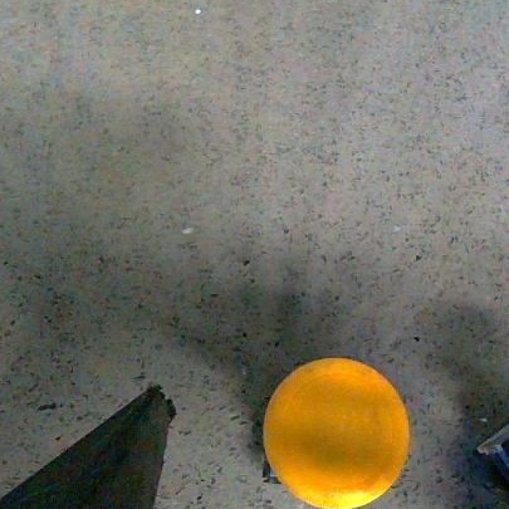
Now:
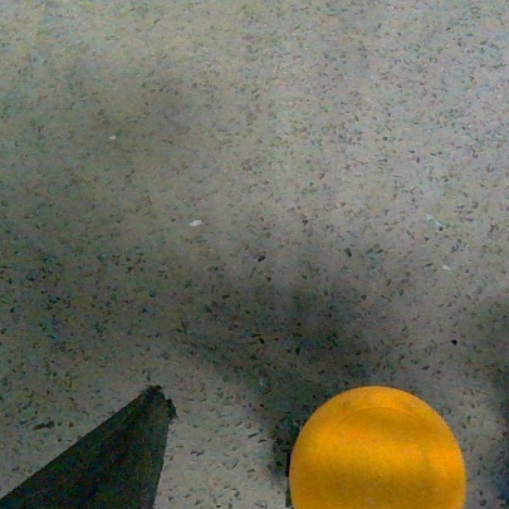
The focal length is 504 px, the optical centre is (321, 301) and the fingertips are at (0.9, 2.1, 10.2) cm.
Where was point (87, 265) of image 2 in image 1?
[90, 266]
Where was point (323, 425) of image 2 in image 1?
[292, 387]
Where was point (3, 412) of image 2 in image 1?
[10, 394]
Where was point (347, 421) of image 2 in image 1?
[312, 384]
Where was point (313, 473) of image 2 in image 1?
[282, 424]
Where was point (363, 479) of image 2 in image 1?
[324, 429]
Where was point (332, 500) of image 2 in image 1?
[297, 445]
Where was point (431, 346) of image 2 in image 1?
[396, 342]
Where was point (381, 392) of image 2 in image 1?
[341, 362]
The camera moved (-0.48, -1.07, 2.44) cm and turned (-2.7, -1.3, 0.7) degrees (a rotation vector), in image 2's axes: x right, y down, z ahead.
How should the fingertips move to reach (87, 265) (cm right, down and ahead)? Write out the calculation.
Same point in image 1: (90, 266)
Lens distortion: small
Corrected for the turn = (90, 266) rotated by (2.7, 1.3, -0.7) degrees = (102, 245)
Parallax in y = 245 - 265 = -20 px
Pixels from centre = 245 - 301 = -56 px
Depth = (focal length × move down - pixels from centre × move ahead) / parallax = (504 × (-1.07) - (-56) × 2.44) / (-20) = (-539.28 - (-136.64)) / (-20) = -402.64 / (-20) = 20.1 cm
Right of the camera = (x - centre x) × depth / focal length = (87 - 321) × 20.1 / 504 = -9.3 cm
Down from the camera = (y - centre y) × depth / focal length = (265 - 301) × 20.1 / 504 = -1.4 cm
Offset = (right, down, depth) - fingertips = (-9.3, -1.4, 20.1) - (0.9, 2.1, 10.2) = (-10.2, -3.5, 9.9) cm
Between the fingers? no
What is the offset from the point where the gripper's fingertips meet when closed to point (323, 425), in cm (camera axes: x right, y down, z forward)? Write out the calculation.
Same point in image 1: (292, 387)
Lens distortion: small
Corrected for the turn = (292, 387) rotated by (2.7, 1.3, -0.7) degrees = (305, 363)
Parallax in y = 363 - 425 = -62 px
Pixels from centre = 363 - 301 = 62 px
Depth = (focal length × move down - pixels from centre × move ahead) / parallax = (504 × (-1.07) - 62 × 2.44) / (-62) = (-539.28 - 151.28) / (-62) = -690.56 / (-62) = 11.1 cm
Right of the camera = (x - centre x) × depth / focal length = (323 - 321) × 11.1 / 504 = 0.0 cm
Down from the camera = (y - centre y) × depth / focal length = (425 - 301) × 11.1 / 504 = 2.7 cm
Offset = (right, down, depth) - fingertips = (0.0, 2.7, 11.1) - (0.9, 2.1, 10.2) = (-0.9, 0.6, 0.9) cm
Between the fingers? maybe
